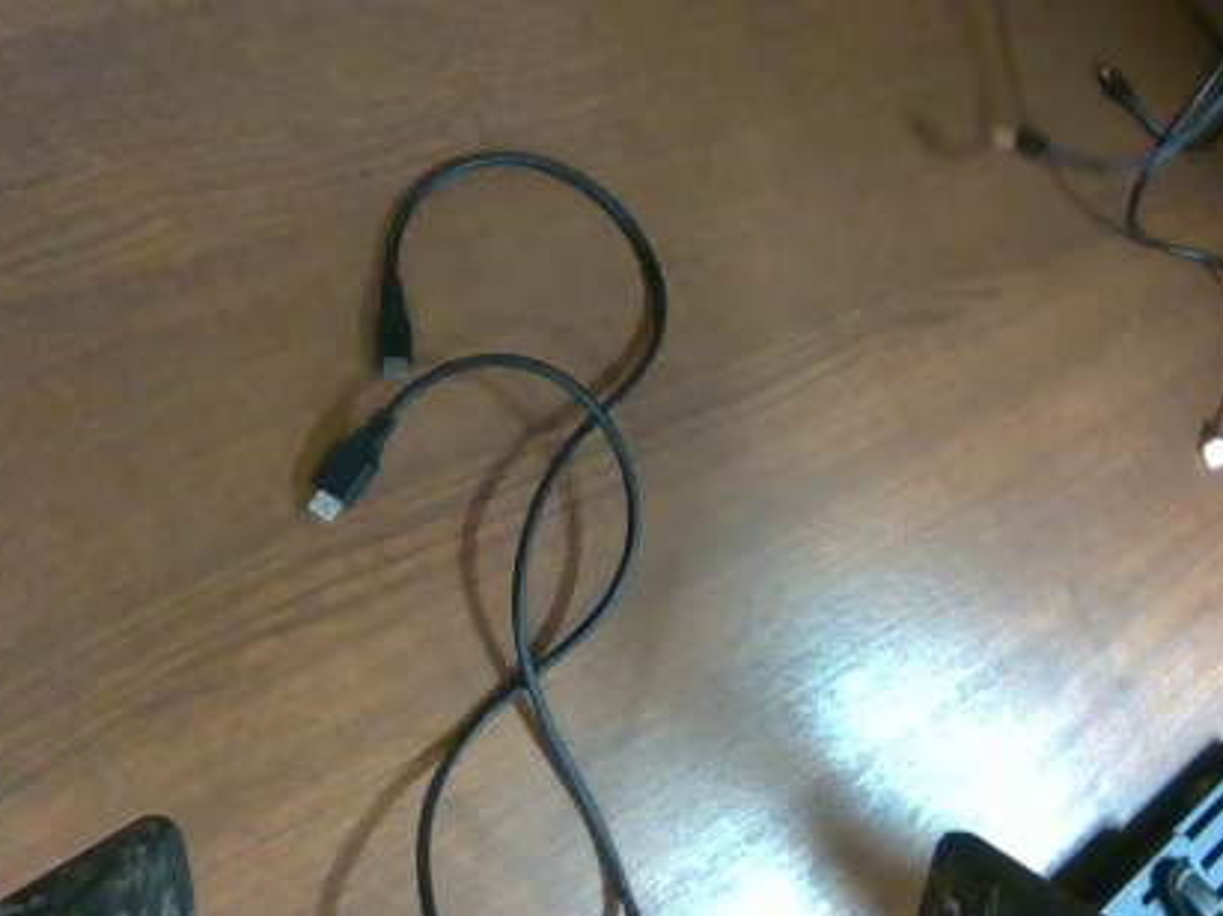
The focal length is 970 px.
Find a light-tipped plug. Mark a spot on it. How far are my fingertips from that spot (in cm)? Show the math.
Where the fingertips would meet: at (566, 878), depth: about 9.5 cm
Light-tipped plug: at (352, 459), depth: about 41.1 cm
Forward = object depth - fingertip depth = 41.1 - 9.5 = 31.6 cm
Right of the fingertips: about -9.4 cm
Down from the fingertips: about -6.7 cm
Distance = sqrt(forward^2 + right^2 + down^2) = sqrt(31.6^2 + (-9.4)^2 + (-6.7)^2) = 33.6 cm
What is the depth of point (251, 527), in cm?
39.9
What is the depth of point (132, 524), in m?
0.382
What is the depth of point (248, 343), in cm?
41.0
